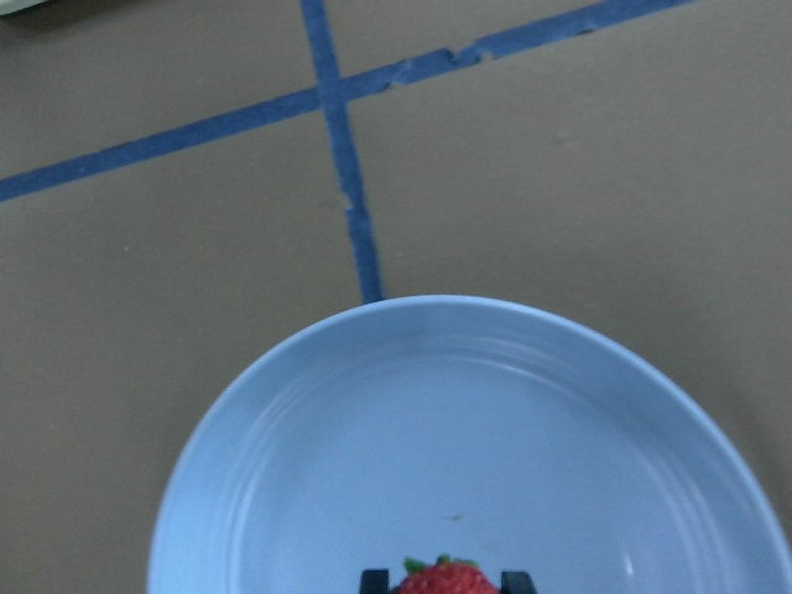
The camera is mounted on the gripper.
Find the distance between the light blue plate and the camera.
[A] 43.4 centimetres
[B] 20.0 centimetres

[B]

